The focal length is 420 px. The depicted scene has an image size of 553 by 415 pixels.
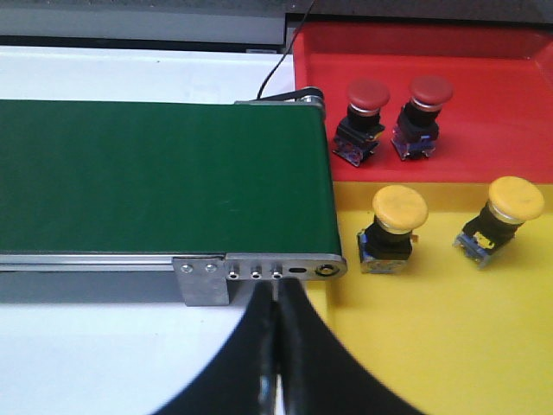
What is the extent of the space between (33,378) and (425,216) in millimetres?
290

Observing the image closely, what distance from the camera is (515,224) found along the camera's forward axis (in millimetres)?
303

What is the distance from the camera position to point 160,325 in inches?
12.53

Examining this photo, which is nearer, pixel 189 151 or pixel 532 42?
pixel 189 151

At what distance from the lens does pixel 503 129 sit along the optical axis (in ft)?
1.514

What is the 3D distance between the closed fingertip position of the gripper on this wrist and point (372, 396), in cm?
5.6

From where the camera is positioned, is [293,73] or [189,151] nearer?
[189,151]

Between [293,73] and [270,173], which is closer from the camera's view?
[270,173]

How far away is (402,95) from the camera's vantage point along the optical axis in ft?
1.618

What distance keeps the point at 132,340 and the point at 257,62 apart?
0.360 meters

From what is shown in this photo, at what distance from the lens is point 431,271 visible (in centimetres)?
34.8

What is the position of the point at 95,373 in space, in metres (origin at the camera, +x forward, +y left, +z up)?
(0.295, 0.127, -0.121)

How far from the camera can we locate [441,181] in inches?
14.52

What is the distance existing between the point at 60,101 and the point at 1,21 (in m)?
0.258

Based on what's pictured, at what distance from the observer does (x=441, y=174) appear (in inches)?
14.81

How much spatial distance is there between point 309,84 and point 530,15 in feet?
0.885

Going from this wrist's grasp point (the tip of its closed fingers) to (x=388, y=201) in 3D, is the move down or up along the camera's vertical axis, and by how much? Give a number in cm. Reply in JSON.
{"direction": "up", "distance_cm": 3.0}

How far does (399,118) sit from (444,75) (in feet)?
0.506

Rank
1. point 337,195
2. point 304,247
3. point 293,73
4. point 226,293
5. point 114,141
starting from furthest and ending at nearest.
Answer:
point 293,73 > point 337,195 > point 114,141 > point 226,293 > point 304,247

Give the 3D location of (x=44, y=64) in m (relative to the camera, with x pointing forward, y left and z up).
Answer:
(0.517, 0.285, 0.162)

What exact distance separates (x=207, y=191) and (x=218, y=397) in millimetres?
249

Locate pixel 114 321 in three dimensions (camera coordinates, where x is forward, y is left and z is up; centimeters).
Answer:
(31.9, 12.3, -9.2)

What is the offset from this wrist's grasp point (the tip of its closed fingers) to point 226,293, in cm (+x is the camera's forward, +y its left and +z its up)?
(19.6, 3.9, -3.8)

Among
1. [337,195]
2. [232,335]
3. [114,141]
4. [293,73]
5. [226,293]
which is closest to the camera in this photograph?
[232,335]

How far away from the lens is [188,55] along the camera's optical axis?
1.760ft

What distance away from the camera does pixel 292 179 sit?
31.7 centimetres

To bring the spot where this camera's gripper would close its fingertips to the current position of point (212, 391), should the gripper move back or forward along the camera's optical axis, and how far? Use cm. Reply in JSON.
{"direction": "back", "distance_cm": 5.1}
